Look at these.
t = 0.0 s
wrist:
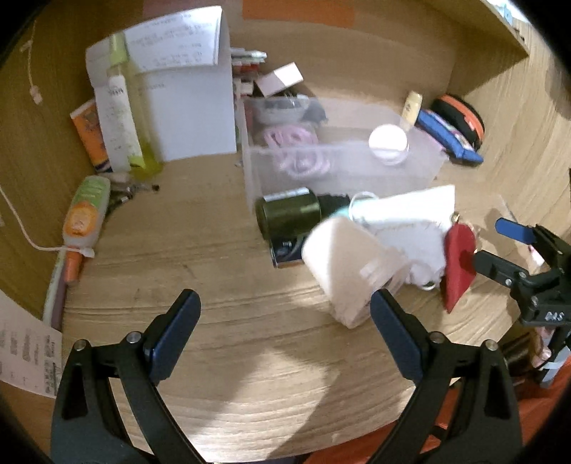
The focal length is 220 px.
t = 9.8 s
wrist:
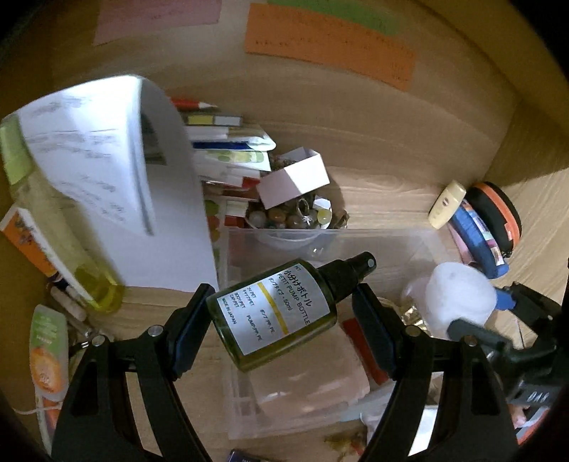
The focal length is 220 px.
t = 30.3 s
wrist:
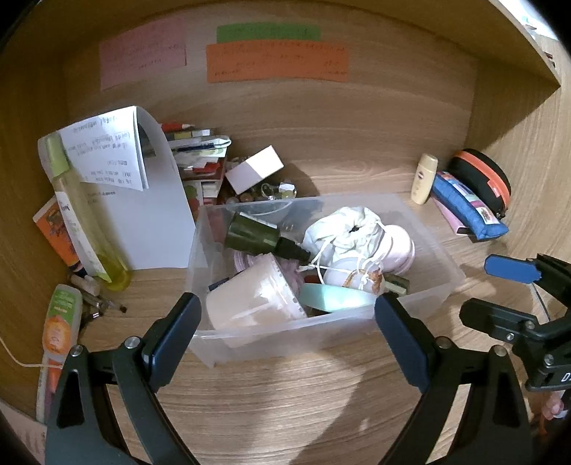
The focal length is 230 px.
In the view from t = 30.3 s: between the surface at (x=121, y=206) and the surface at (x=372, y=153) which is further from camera the surface at (x=372, y=153)
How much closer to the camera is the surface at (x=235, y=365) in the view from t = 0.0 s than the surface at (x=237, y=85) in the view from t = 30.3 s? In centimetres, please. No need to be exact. 10 cm
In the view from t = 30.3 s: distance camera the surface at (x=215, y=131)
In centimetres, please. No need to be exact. 27 cm
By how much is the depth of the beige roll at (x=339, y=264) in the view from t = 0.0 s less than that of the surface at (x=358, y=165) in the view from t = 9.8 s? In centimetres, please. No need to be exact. 12 cm
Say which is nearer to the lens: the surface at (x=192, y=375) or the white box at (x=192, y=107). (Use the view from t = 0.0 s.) the surface at (x=192, y=375)
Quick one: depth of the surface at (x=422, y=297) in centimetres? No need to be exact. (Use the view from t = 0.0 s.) 18 cm
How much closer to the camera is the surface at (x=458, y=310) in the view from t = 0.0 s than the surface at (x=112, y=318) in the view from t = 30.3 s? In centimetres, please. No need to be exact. 4 cm
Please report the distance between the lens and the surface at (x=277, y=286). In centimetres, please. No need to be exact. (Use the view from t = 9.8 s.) 9 cm
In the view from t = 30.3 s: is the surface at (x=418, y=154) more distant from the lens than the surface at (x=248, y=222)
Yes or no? yes
